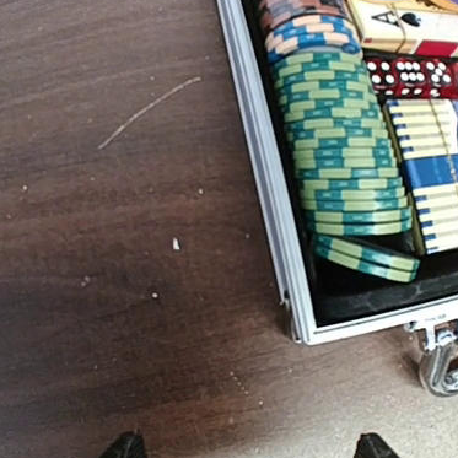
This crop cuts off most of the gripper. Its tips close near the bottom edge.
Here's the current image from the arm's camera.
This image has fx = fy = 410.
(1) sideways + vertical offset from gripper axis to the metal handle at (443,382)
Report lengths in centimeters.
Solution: Right: 8.0cm, down: 2.7cm.
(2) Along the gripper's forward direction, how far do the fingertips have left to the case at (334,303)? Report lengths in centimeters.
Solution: ~4.6cm.
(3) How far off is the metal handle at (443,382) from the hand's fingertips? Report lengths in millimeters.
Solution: ~98mm.
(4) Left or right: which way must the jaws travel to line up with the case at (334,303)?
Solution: Right.
